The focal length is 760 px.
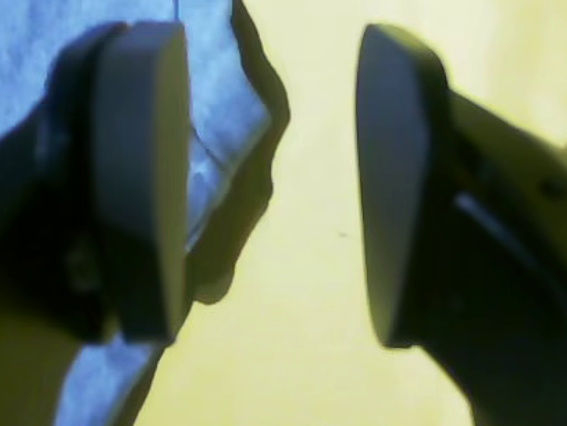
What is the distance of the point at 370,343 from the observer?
0.186m

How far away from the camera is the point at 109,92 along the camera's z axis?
89mm

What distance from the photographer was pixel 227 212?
0.206m

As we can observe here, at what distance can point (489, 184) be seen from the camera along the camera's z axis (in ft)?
0.277

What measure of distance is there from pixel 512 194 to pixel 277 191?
11.9 cm

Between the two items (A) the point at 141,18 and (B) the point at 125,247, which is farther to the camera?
(A) the point at 141,18

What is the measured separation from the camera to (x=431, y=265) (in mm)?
93

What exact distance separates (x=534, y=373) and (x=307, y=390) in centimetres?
12.1

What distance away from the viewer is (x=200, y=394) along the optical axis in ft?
0.695

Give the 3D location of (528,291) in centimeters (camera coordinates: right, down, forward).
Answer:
(2.4, 0.7, 7.6)

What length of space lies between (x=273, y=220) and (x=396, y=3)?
0.063m

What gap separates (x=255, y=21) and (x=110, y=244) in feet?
0.390

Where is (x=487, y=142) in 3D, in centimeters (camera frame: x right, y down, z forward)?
(2.4, -0.8, 8.9)

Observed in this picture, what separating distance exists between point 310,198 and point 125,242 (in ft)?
0.335

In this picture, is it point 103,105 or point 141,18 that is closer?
point 103,105

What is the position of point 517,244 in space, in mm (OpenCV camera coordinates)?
(23, 3, 77)

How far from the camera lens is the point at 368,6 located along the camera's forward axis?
0.601ft

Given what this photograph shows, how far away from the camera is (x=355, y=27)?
18.5 cm

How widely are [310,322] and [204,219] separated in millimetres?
41

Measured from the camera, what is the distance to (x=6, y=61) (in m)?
0.246
